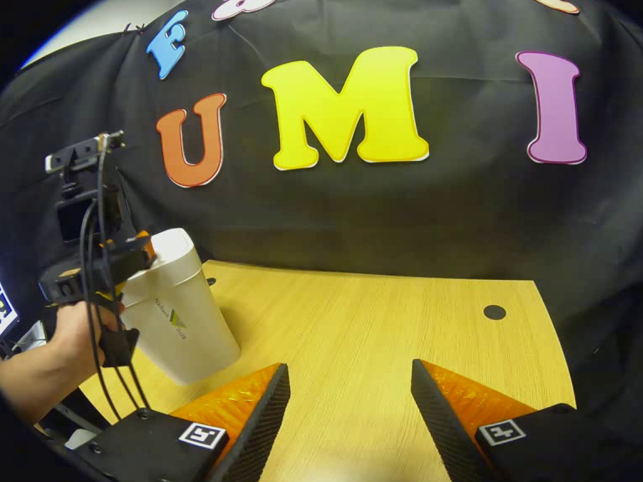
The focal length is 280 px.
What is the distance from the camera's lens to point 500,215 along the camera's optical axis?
495 mm

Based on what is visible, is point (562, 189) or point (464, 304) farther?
point (464, 304)

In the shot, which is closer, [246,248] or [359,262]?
[359,262]

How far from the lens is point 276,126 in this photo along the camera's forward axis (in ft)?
1.930

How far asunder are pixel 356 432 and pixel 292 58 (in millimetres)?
863

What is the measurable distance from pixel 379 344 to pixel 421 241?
29.1 cm

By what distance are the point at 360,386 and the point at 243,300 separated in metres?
0.431

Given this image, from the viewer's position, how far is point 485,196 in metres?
0.488

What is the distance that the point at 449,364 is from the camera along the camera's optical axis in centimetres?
40.4

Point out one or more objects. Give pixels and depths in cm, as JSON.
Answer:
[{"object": "wooden table", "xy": [358, 338], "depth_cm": 52.0}]

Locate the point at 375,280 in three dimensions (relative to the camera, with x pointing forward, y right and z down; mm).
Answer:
(712, 146, 122)

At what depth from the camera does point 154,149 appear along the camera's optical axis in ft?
2.405

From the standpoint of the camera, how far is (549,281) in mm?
504

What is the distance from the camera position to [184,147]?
0.697 meters

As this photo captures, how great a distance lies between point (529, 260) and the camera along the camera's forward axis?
514 millimetres

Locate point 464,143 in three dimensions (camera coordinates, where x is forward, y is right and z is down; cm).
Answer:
(45.1, 28.0, -22.8)

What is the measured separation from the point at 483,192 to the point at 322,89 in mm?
434
